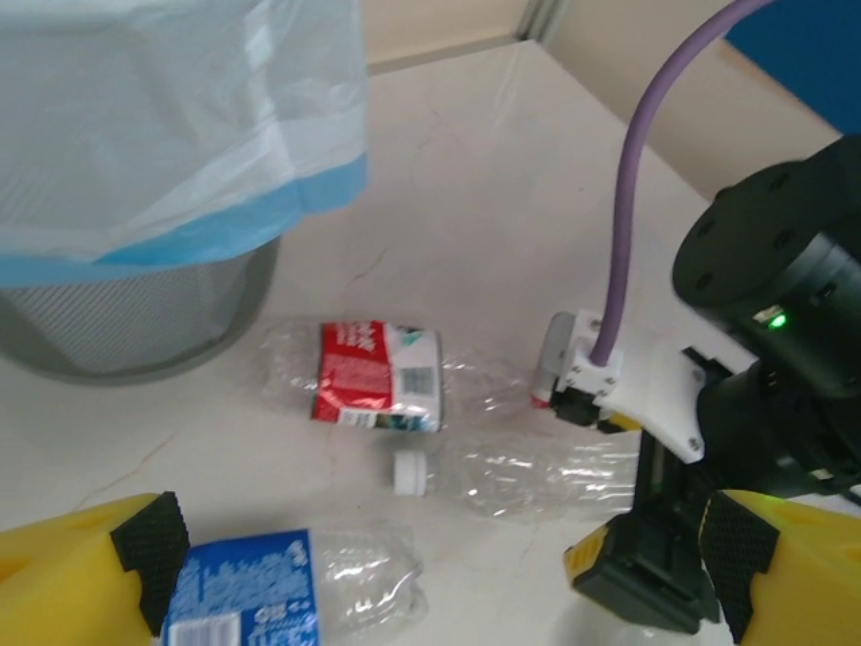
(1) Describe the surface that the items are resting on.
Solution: They are on a glossy, whitish surface with faint marble-like veins.
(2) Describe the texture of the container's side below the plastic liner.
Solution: fine grey mesh
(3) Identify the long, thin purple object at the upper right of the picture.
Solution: It is a purple cable attached to a white connector on the robot equipment.
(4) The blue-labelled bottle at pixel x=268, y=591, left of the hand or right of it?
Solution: left
